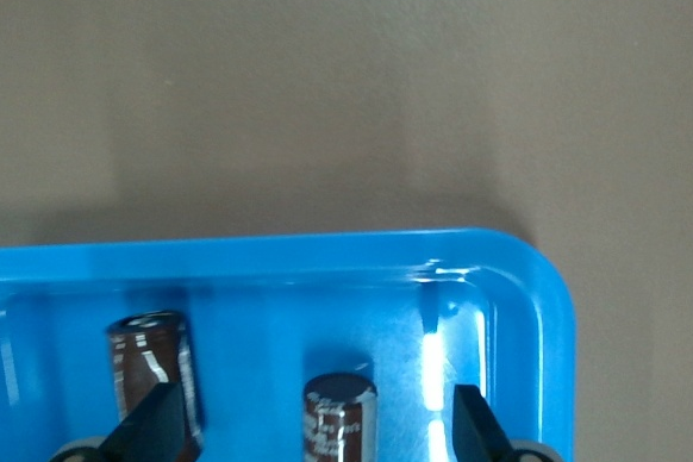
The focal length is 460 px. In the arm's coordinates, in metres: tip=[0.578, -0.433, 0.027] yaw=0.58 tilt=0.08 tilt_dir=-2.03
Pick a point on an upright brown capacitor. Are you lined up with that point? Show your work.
Upright brown capacitor: at (341, 443)
Spot straight below the gripper: (322, 393)
Offset right in the image ≈ 0.008 m
Offset up in the image ≈ -0.017 m
Image right, in the arm's axes = (cos(yaw), sin(yaw)) = (cos(0.58), sin(0.58)) = (0.836, 0.548)
Image up, in the arm's axes = (-sin(yaw), cos(yaw)) = (-0.548, 0.836)
Move = offset right × image right + offset up × image up = 0.008 × (0.836, 0.548) + (-0.017) × (-0.548, 0.836) = (0.016, -0.010) m
Target = tip + move = (0.578, -0.433) + (0.016, -0.010) = (0.594, -0.443) m
Length of the move = √(0.016² + (-0.010)²) = 0.019 m
Lined up (within 0.02 m)? 0.019 < 0.02, so yes
